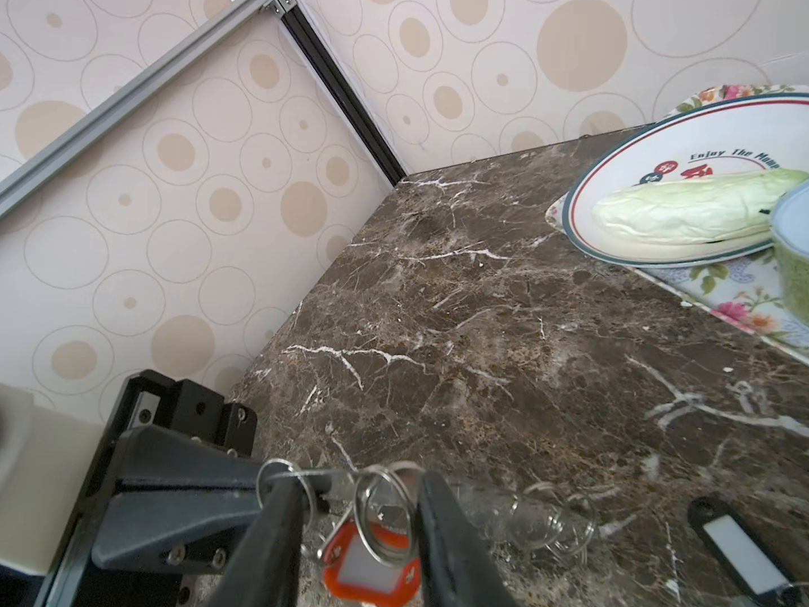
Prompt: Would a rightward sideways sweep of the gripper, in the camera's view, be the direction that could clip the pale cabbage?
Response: yes

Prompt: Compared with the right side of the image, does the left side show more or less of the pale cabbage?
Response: less

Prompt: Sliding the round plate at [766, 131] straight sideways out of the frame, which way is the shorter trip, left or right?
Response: right

